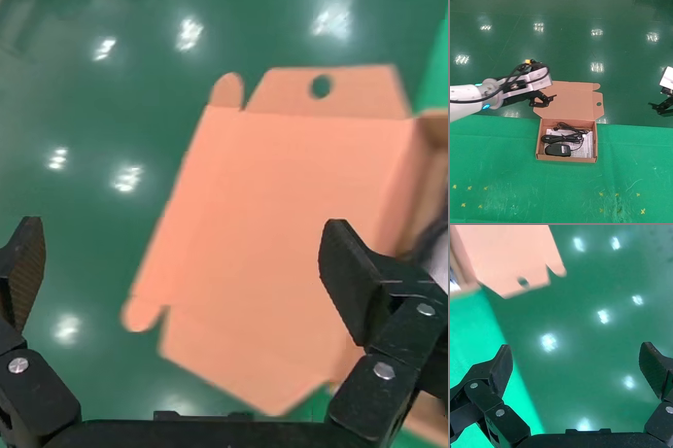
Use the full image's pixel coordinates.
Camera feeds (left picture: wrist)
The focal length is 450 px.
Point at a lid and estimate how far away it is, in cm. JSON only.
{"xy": [297, 232], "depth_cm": 42.1}
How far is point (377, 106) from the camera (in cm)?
42.7
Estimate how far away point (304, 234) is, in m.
0.416
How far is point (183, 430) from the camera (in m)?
0.070
